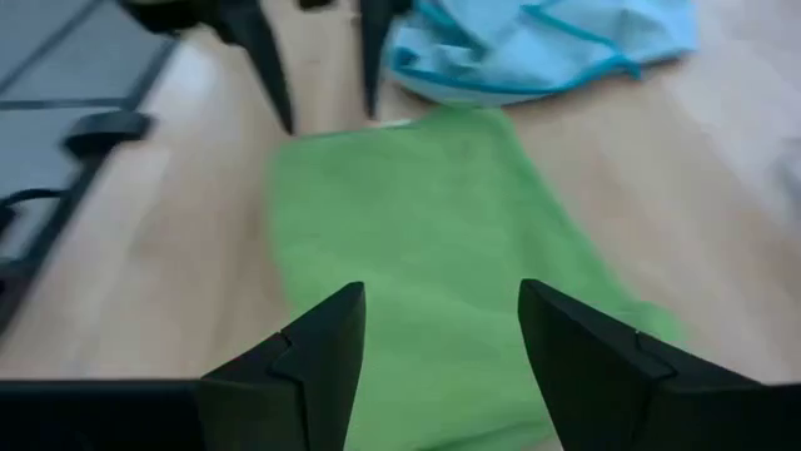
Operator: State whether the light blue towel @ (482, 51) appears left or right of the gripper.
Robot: Right
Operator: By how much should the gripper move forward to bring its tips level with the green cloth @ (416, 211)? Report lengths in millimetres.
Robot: Around 137 millimetres
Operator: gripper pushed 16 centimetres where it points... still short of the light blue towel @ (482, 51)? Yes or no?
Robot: Yes
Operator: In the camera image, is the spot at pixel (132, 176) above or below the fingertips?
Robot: Above
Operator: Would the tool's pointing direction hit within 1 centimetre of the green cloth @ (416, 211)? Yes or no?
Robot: No
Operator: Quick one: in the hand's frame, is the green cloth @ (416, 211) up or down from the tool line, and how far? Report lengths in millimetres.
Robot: 21 millimetres down
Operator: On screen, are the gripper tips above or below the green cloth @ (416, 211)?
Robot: Below
